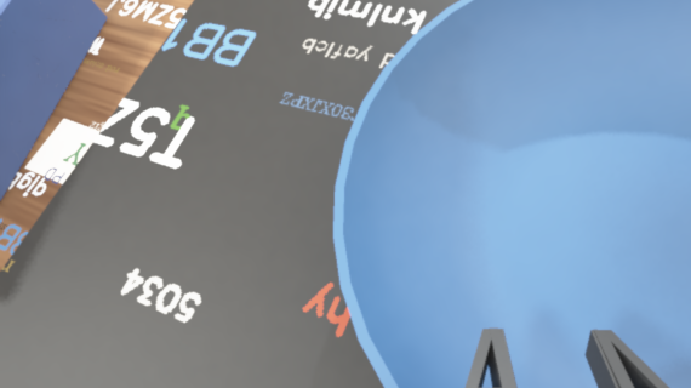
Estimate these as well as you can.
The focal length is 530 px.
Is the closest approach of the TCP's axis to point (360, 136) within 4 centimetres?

No

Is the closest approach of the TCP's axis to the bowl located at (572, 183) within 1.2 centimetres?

No

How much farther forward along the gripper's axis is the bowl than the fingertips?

~6.9 centimetres

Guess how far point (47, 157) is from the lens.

~24.5 centimetres

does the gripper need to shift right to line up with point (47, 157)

No

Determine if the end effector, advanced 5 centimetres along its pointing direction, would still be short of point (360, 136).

Yes

